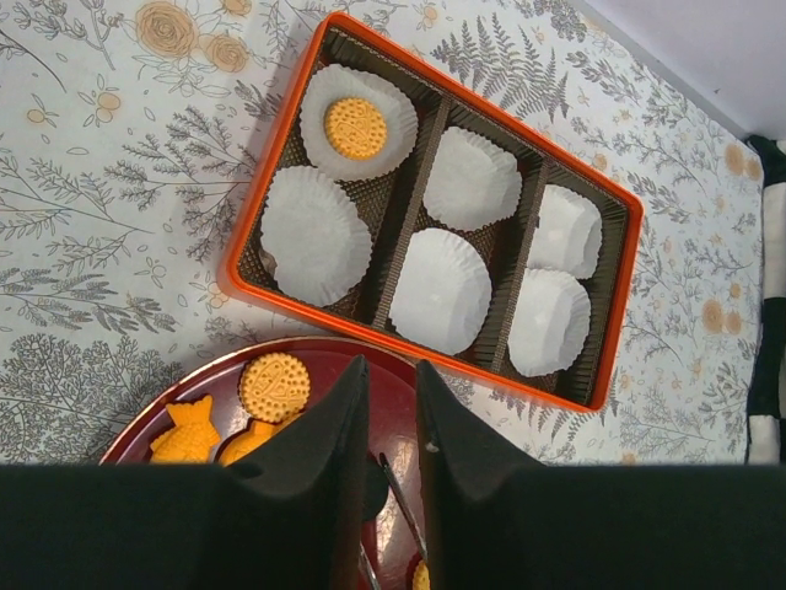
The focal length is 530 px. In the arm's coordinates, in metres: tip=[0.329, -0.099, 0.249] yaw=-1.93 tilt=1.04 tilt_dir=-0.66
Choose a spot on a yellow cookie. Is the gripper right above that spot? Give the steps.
Yellow cookie: at (357, 129)
Spot straight below the gripper: (244, 357)
Gap right in the image ≈ 0.078 m
Gap up in the image ≈ 0.170 m
Image right, in the arm's axes = (cos(yaw), sin(yaw)) = (cos(-1.93), sin(-1.93)) = (-0.352, -0.936)
Image up, in the arm's axes = (-sin(yaw), cos(yaw)) = (0.936, -0.352)
Move = gap right × image right + gap up × image up = 0.078 × (-0.352, -0.936) + 0.170 × (0.936, -0.352) = (0.132, -0.133) m
Goal = tip + move = (0.329, -0.099) + (0.132, -0.133) = (0.461, -0.232) m
Length of the move = √(0.132² + (-0.133)²) = 0.187 m
Lined up (within 0.02 m)? 0.187 ≥ 0.02, so no
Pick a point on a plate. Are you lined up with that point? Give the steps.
Plate: at (324, 353)
Spot straight below the gripper: (244, 357)
Gap right in the image ≈ 0.058 m
Gap up in the image ≈ 0.002 m
Image right, in the arm's axes = (cos(yaw), sin(yaw)) = (cos(-1.93), sin(-1.93)) = (-0.352, -0.936)
Image up, in the arm's axes = (-sin(yaw), cos(yaw)) = (0.936, -0.352)
Move = gap right × image right + gap up × image up = 0.058 × (-0.352, -0.936) + 0.002 × (0.936, -0.352) = (-0.019, -0.055) m
Goal = tip + move = (0.329, -0.099) + (-0.019, -0.055) = (0.310, -0.154) m
Length of the move = √((-0.019)² + (-0.055)²) = 0.058 m
Lined up (within 0.02 m)? 0.058 ≥ 0.02, so no
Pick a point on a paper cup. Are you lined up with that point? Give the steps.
Paper cup: at (313, 228)
Spot straight below the gripper: (244, 357)
Gap right in the image ≈ 0.047 m
Gap up in the image ≈ 0.092 m
Image right, in the arm's axes = (cos(yaw), sin(yaw)) = (cos(-1.93), sin(-1.93)) = (-0.352, -0.936)
Image up, in the arm's axes = (-sin(yaw), cos(yaw)) = (0.936, -0.352)
Move = gap right × image right + gap up × image up = 0.047 × (-0.352, -0.936) + 0.092 × (0.936, -0.352) = (0.070, -0.076) m
Goal = tip + move = (0.329, -0.099) + (0.070, -0.076) = (0.399, -0.175) m
Length of the move = √(0.070² + (-0.076)²) = 0.103 m
Lined up (within 0.02 m)? 0.103 ≥ 0.02, so no
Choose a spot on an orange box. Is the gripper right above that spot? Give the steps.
Orange box: at (346, 43)
Spot straight below the gripper: (244, 357)
Gap right in the image ≈ 0.061 m
Gap up in the image ≈ 0.225 m
Image right, in the arm's axes = (cos(yaw), sin(yaw)) = (cos(-1.93), sin(-1.93)) = (-0.352, -0.936)
Image up, in the arm's axes = (-sin(yaw), cos(yaw)) = (0.936, -0.352)
Move = gap right × image right + gap up × image up = 0.061 × (-0.352, -0.936) + 0.225 × (0.936, -0.352) = (0.189, -0.136) m
Goal = tip + move = (0.329, -0.099) + (0.189, -0.136) = (0.518, -0.235) m
Length of the move = √(0.189² + (-0.136)²) = 0.233 m
Lined up (within 0.02 m)? 0.233 ≥ 0.02, so no
